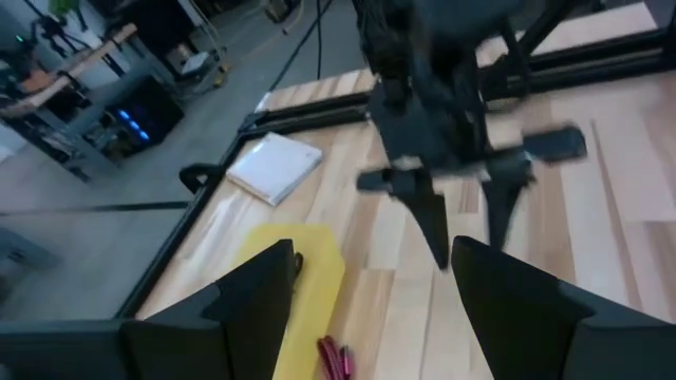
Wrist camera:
### Give me the range from the camera to the spot at pixel column 594, row 229.
a. 0.12 metres b. 0.20 metres c. 0.34 metres
c

### What's the distance between the spot at pixel column 124, row 61 and the spot at pixel column 601, row 240?
a. 7.09 metres b. 4.21 metres c. 1.49 metres d. 2.50 metres
b

### Please compute the straight-line distance between the spot at pixel column 108, row 314 and the spot at pixel column 326, row 75.
a. 0.63 metres b. 1.19 metres c. 2.22 metres d. 0.34 metres
c

